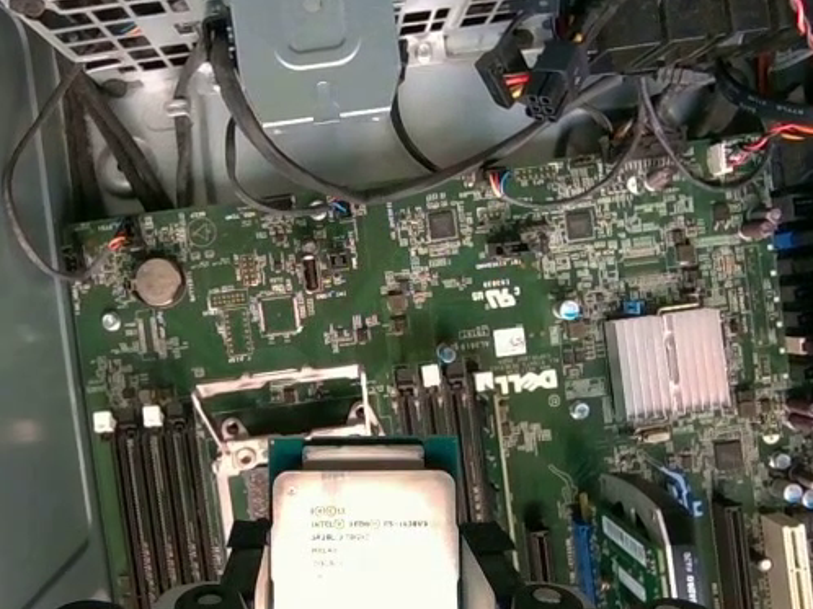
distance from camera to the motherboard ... 0.28 m
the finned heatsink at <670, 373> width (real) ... 0.05 m
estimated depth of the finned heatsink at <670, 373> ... 0.27 m
